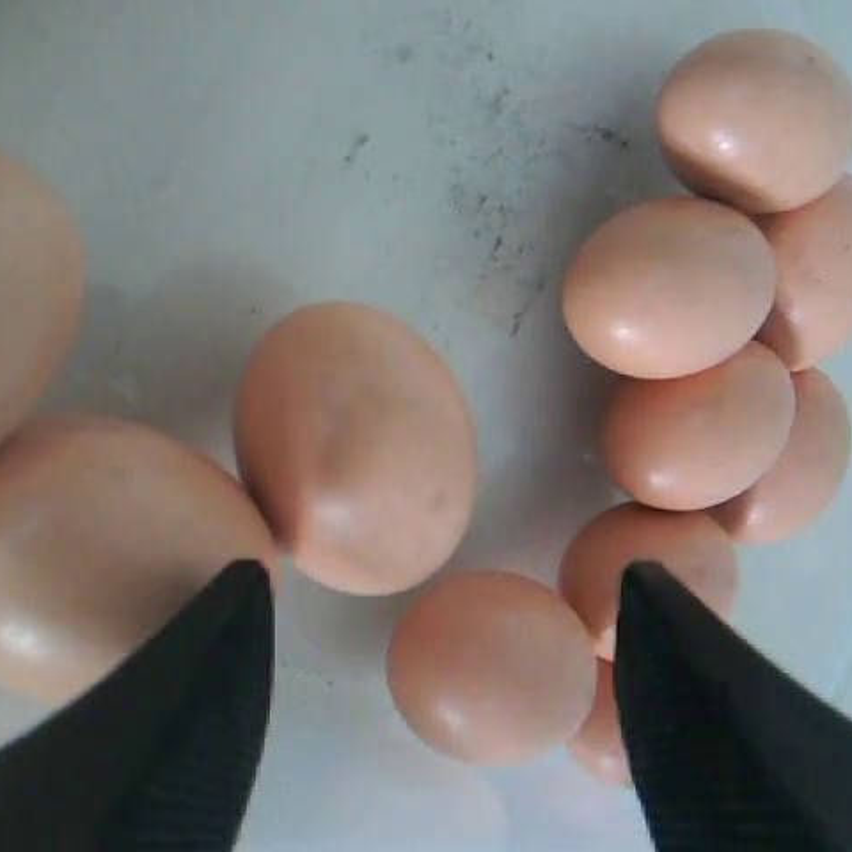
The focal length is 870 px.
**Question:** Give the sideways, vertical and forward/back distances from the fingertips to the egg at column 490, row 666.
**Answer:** 8 millimeters right, 50 millimeters down and 54 millimeters forward.

